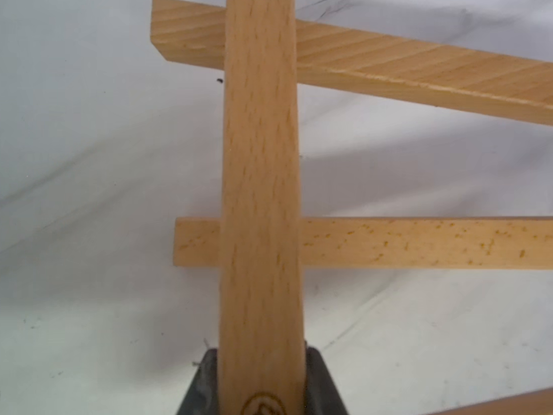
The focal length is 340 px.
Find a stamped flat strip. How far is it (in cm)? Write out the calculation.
Pixel: (261, 142)
Edges: (222, 194), (300, 194)
Size in the image = 300 - 222 = 78 px
Real size ≈ 2.0 cm
Depth = focal length · real size / size in the image = 340 · 2.0 / 78 = 8.7 cm
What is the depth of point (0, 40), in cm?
15.5
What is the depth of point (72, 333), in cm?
13.9
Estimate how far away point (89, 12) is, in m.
0.168
